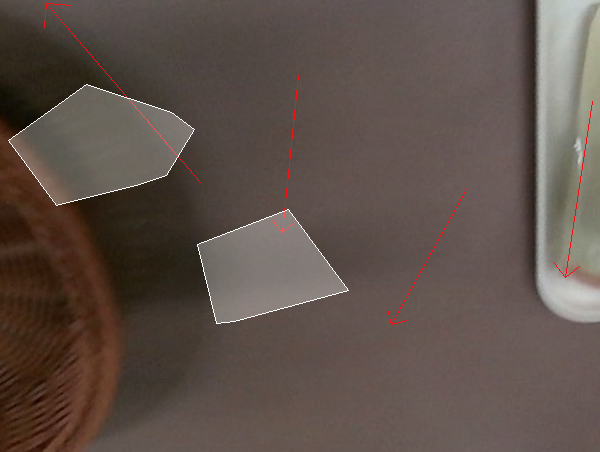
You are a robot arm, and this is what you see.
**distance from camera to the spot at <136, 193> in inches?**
14.1

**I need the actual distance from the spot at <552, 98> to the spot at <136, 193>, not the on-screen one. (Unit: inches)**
9.0

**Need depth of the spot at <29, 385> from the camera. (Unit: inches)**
15.5

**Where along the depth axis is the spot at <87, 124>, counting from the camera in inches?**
13.5

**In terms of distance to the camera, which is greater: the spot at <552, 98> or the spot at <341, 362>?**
spot at <341, 362>

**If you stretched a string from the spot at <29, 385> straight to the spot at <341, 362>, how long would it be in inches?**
7.5

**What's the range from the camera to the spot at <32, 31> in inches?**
12.9

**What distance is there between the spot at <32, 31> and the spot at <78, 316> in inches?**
5.6

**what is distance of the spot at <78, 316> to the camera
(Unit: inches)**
13.0

